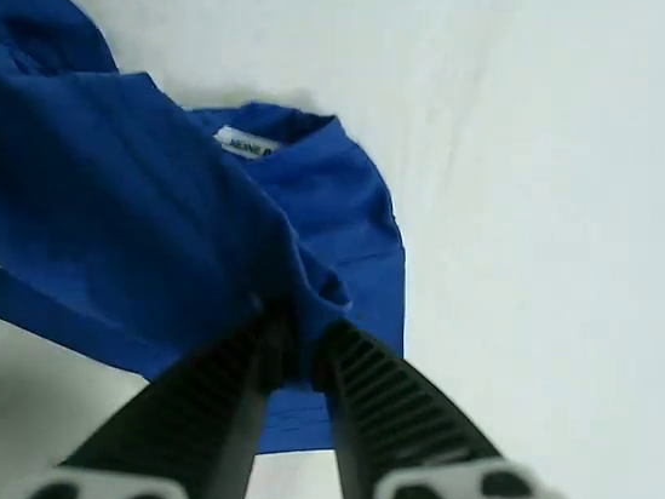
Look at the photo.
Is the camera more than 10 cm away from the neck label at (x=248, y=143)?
yes
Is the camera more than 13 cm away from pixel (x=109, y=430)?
no
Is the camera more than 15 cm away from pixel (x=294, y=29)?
yes
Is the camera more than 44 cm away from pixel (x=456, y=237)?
no
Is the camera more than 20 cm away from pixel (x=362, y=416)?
no
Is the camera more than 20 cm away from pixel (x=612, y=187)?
yes
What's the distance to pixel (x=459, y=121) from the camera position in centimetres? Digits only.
25.3
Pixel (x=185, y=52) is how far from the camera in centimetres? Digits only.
23.2
